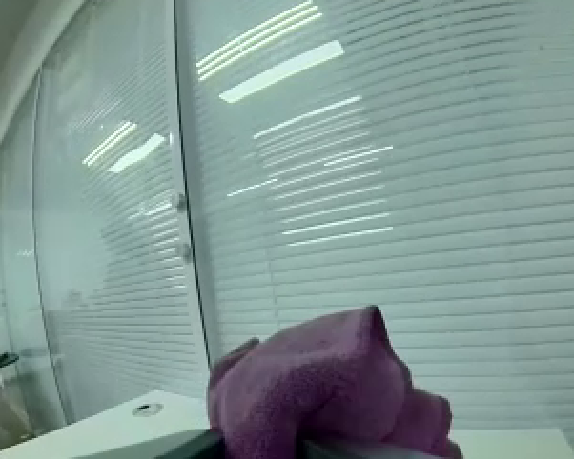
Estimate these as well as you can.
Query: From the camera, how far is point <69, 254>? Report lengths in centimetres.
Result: 89.3 centimeters
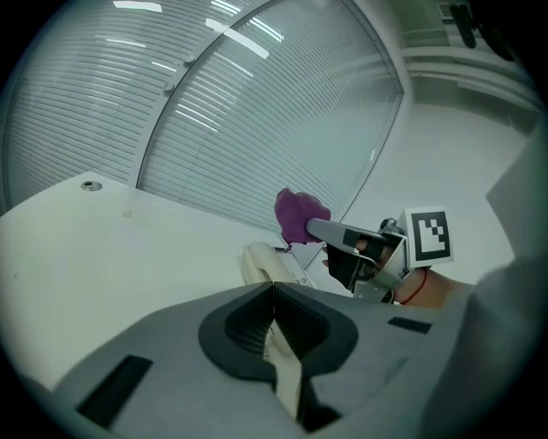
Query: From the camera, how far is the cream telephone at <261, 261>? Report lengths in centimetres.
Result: 22.8 centimeters
